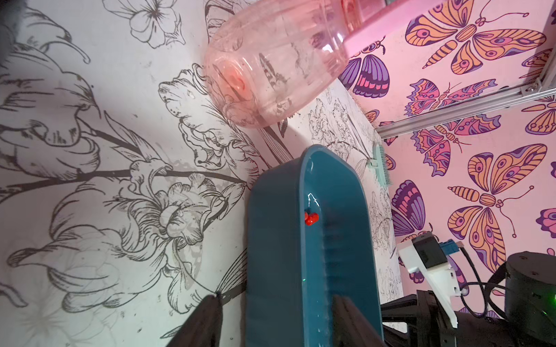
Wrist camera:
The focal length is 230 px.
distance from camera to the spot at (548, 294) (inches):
8.1
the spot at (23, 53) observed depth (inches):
4.3
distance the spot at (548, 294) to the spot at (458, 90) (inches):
22.5
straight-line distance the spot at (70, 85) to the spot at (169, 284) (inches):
4.6
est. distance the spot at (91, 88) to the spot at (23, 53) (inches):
1.0
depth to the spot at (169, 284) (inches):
5.6
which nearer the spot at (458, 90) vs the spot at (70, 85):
spot at (70, 85)
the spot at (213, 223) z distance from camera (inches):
6.9
